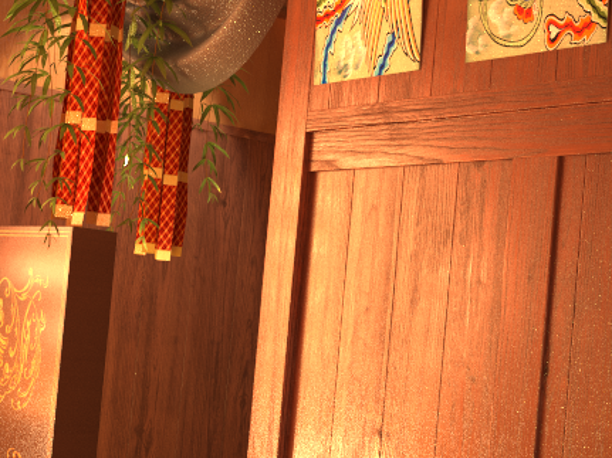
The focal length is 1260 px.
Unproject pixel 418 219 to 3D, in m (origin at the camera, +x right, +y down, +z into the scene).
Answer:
(0.25, -0.02, 2.80)

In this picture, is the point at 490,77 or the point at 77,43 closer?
the point at 490,77

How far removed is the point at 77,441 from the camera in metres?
3.60

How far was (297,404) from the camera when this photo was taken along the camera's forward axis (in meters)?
3.07

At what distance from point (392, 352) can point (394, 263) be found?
20 cm

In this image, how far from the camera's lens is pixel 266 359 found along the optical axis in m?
3.14

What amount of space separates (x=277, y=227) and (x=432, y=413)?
0.71m

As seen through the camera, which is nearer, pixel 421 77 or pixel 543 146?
pixel 543 146

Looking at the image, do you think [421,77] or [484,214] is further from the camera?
[421,77]

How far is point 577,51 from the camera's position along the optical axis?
8.08 feet

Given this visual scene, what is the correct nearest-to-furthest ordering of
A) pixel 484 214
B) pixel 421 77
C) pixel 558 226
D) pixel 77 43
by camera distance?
pixel 558 226, pixel 484 214, pixel 421 77, pixel 77 43

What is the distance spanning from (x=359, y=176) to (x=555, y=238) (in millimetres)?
639

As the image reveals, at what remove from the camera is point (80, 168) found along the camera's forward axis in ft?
12.3

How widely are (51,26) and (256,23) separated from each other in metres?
0.61

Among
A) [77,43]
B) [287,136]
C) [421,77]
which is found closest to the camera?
[421,77]

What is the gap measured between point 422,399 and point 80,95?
1595 mm

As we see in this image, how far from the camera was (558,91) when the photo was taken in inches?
97.9

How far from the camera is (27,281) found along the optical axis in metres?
3.75

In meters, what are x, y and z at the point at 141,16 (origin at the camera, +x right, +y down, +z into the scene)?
(-0.51, -0.66, 3.94)

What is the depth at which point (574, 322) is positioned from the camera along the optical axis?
242cm

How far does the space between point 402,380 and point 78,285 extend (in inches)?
47.5

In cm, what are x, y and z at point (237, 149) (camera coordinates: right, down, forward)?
(-32, -37, 596)

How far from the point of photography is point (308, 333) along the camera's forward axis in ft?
10.0
